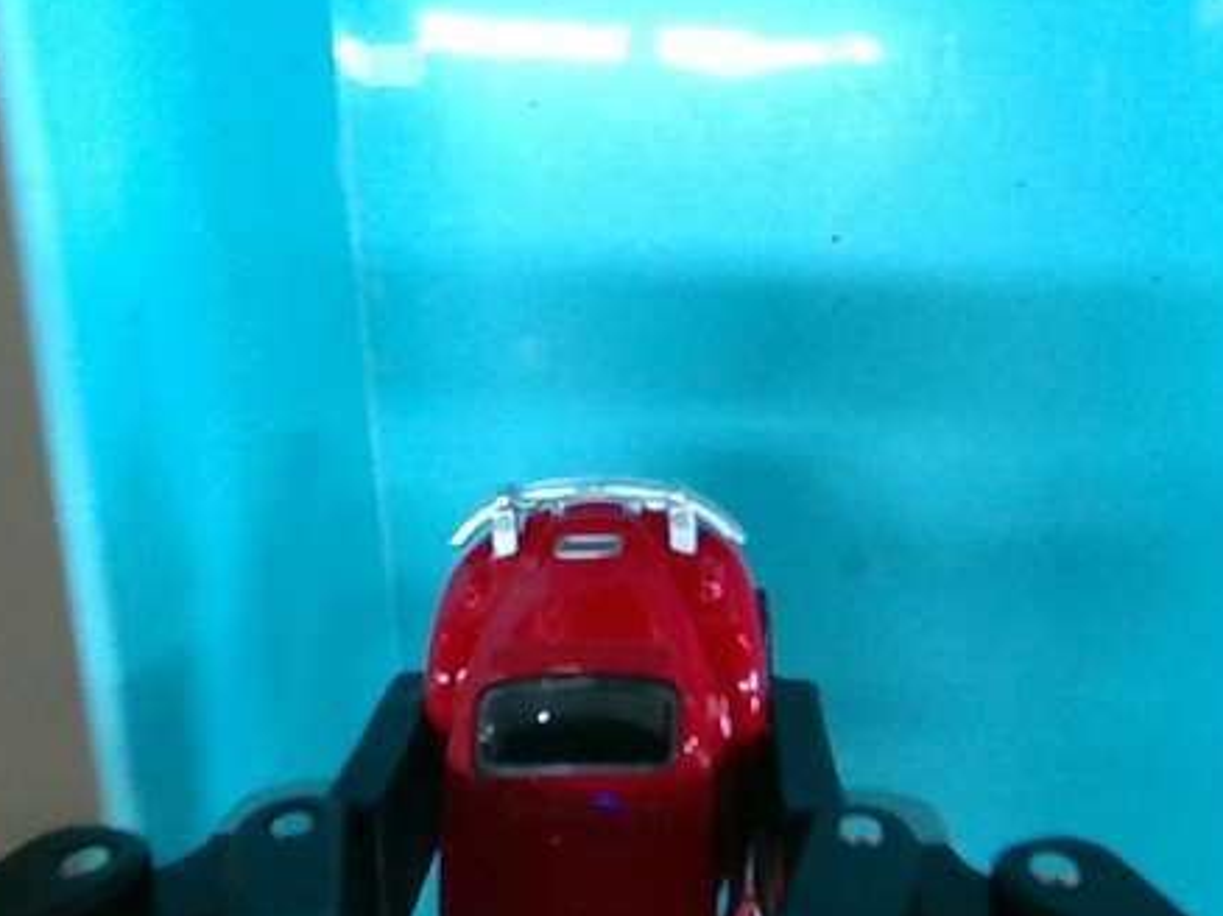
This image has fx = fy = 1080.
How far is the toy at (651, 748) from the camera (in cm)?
13.0
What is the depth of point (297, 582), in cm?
20.8
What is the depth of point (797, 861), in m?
0.116
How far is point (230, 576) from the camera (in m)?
0.185
